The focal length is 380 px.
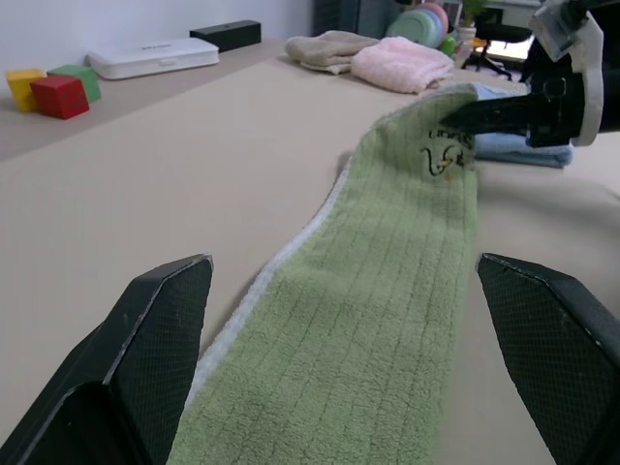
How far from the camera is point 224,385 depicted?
178 millimetres

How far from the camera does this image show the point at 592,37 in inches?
10.48

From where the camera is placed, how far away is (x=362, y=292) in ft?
0.76

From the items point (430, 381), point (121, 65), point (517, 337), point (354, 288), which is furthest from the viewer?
point (121, 65)

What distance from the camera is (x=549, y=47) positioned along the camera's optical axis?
279mm

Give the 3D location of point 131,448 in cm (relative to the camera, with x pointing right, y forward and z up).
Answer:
(-2.9, 6.1, -3.5)

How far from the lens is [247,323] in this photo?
20.8 cm

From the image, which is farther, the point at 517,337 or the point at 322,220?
the point at 322,220

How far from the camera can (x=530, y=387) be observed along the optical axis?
0.08 meters

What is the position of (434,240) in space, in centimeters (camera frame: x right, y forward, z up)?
(9.4, 28.4, -0.5)

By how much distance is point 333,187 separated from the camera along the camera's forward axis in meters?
0.34

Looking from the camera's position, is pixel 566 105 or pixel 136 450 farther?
pixel 566 105

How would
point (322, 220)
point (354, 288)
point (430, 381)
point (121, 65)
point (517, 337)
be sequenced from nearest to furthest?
point (517, 337)
point (430, 381)
point (354, 288)
point (322, 220)
point (121, 65)

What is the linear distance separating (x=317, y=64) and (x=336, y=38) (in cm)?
11.6

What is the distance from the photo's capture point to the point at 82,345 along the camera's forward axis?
0.06 metres

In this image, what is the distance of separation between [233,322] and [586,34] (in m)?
0.31

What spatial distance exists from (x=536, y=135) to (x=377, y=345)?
227mm

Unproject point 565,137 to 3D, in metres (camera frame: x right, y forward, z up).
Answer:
(0.201, 0.294, 0.076)

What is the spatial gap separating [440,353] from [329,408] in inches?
2.77

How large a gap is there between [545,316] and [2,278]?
293 millimetres

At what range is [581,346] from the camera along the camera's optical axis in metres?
0.06

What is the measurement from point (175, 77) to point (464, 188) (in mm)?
493

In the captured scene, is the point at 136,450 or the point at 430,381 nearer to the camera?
the point at 136,450
